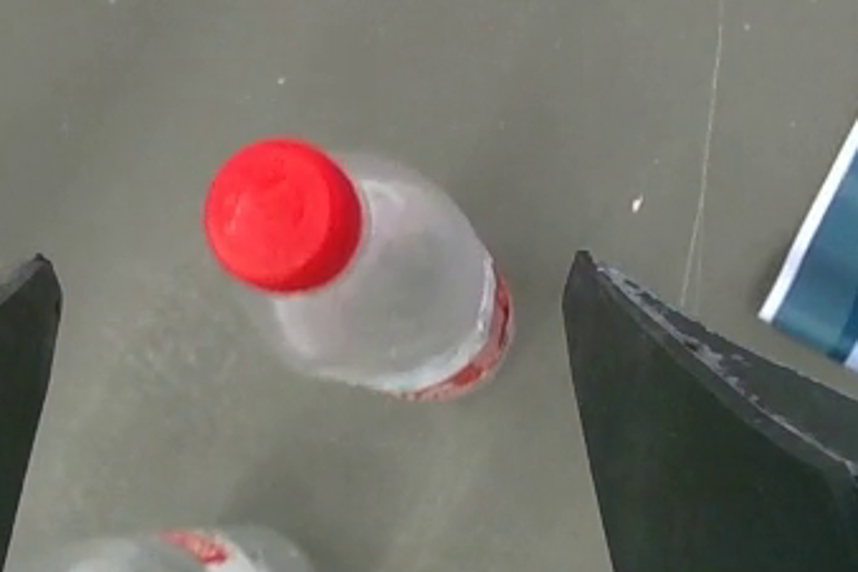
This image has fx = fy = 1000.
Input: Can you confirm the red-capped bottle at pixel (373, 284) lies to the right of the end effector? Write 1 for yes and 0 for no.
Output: 1
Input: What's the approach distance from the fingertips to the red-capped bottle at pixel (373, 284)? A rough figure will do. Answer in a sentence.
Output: Measured along the approach axis, the fingertips are short of the red-capped bottle at pixel (373, 284) by 4 centimetres.
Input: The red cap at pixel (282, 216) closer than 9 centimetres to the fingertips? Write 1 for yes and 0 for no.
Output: 1
